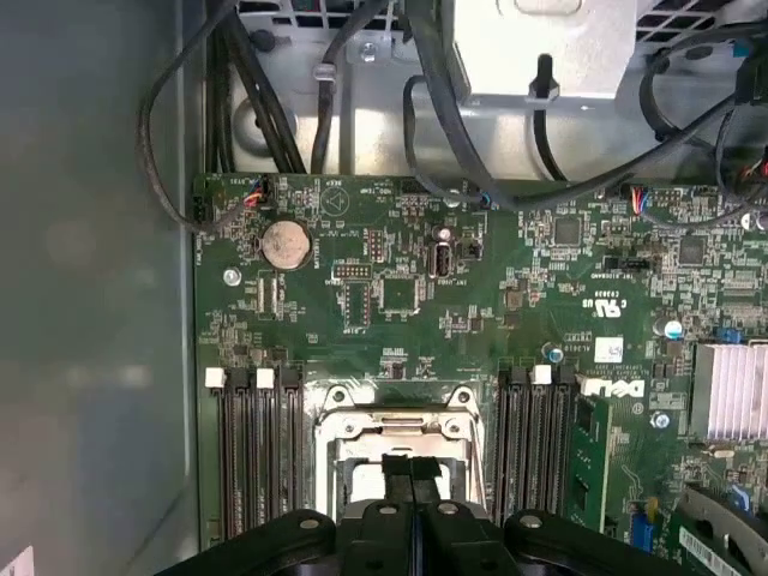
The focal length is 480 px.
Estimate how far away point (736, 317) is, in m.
0.219
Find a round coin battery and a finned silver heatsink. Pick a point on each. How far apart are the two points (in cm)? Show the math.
Round coin battery: pixel (286, 244), depth ~ 20.0 cm
Finned silver heatsink: pixel (732, 389), depth ~ 21.0 cm
Gap across the image ~ 20.7 cm
Depth gap = 21.0 - 20.0 = 1.0 cm
Distance = sqrt(gap across the image**2 + depth gap**2) = sqrt(20.7**2 + 1.0**2) = 20.7 cm
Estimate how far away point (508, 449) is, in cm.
21.6
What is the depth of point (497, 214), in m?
0.210
